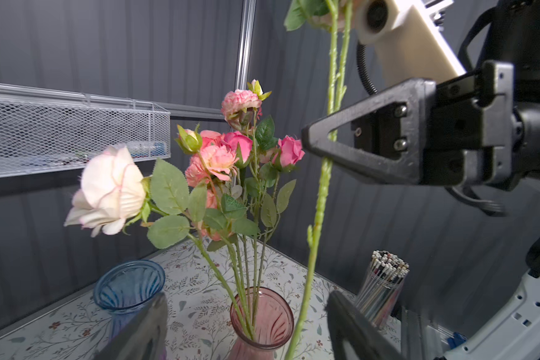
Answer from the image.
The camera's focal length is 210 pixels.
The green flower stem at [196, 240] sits 17.4 cm from the gripper's fingertips.
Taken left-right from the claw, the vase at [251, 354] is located 0.9 cm to the right.
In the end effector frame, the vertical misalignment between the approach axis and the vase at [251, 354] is 24.9 cm down.
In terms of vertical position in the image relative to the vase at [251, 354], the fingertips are further up.
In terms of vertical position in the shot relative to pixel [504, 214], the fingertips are further down.
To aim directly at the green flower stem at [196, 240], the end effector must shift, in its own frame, down.
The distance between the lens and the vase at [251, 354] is 29.7 cm.
